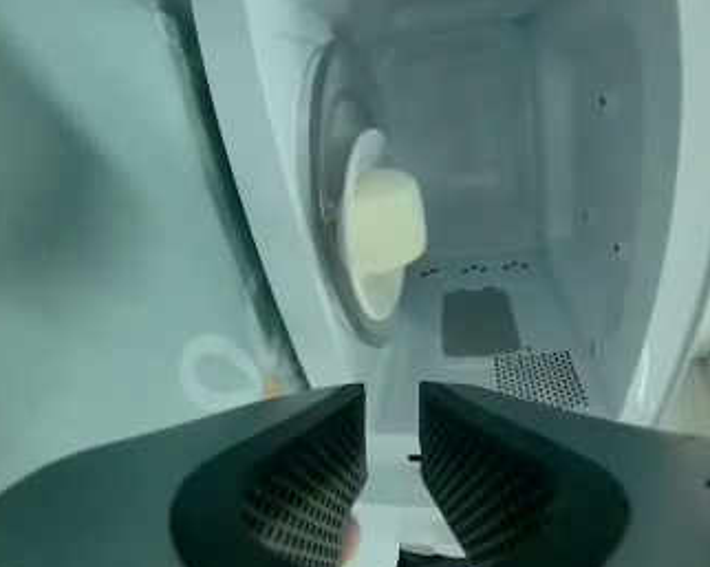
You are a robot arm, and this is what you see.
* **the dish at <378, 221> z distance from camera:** 7.7 inches.
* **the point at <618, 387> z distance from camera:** 7.2 inches.
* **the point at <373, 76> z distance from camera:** 11.8 inches.
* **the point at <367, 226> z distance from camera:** 7.6 inches.
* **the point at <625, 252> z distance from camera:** 6.4 inches.
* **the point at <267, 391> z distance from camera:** 8.4 inches.
